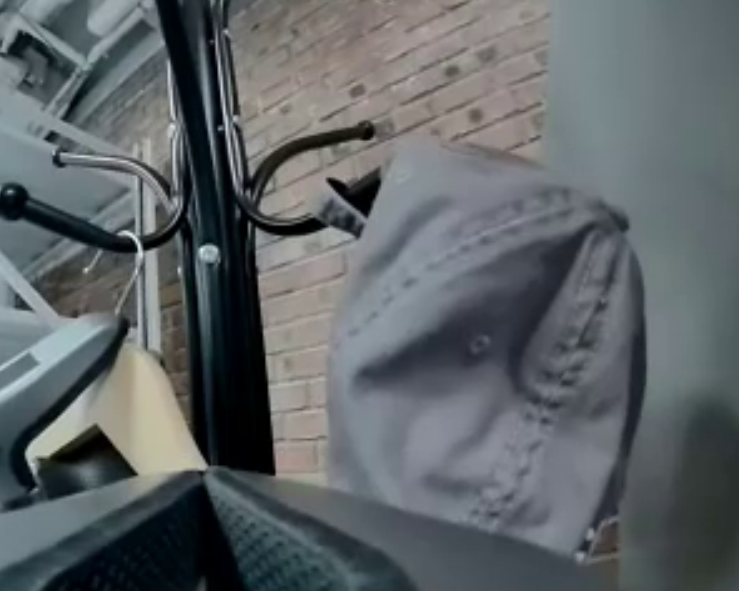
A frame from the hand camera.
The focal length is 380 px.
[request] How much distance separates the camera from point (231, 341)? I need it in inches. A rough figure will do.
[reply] Roughly 9 in.
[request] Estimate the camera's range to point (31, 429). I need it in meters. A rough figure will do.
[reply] It's roughly 0.11 m from the lens.
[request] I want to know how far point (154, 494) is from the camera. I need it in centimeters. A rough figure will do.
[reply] 8 cm from the camera.
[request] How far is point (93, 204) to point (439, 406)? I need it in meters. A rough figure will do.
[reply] 1.16 m or so.
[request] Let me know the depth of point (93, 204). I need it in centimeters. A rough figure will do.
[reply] Maybe 89 cm.
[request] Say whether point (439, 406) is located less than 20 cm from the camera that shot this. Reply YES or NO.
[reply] YES
